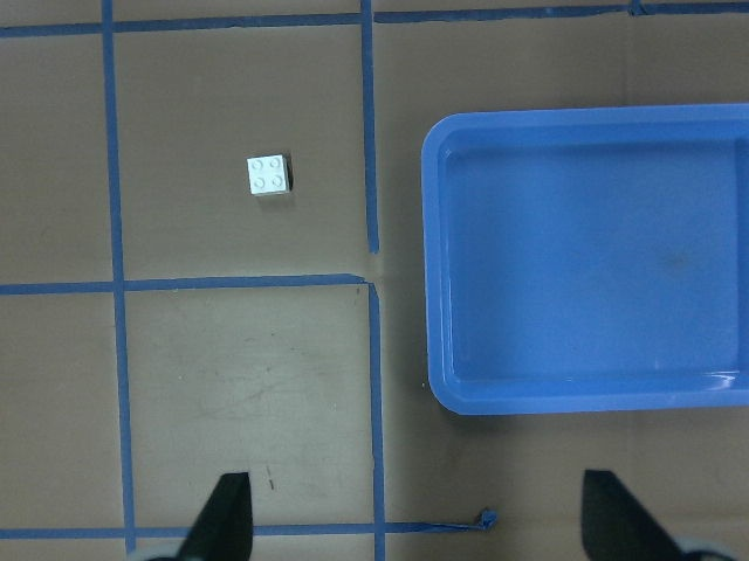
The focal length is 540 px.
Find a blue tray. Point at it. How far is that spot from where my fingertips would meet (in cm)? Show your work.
Where the fingertips would meet: pixel (419, 477), depth ≈ 16.0 cm
Blue tray: pixel (586, 230), depth ≈ 50.2 cm
Forward = object depth - fingertip depth = 50.2 - 16.0 = 34.2 cm
Right of the fingertips ≈ 18.1 cm
Down from the fingertips ≈ -10.6 cm
Total distance = sqrt(forward^2 + right^2 + down^2) = sqrt(34.2^2 + 18.1^2 + (-10.6)^2) = 40.1 cm
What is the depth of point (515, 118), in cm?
46.6
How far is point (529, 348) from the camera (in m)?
0.507
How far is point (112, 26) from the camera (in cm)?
50.0
